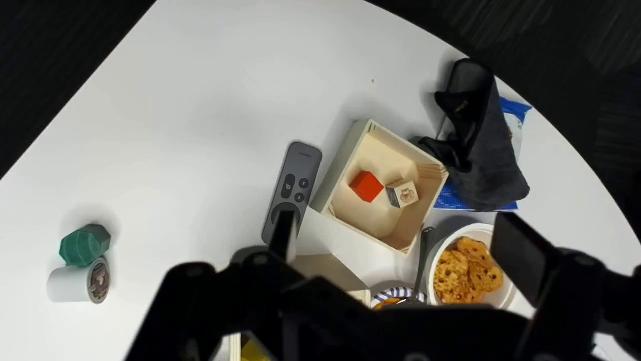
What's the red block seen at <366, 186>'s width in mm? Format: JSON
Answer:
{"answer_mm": 36}
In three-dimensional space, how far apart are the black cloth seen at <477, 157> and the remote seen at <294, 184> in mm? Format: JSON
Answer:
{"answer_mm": 247}
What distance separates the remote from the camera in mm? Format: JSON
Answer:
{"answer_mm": 486}
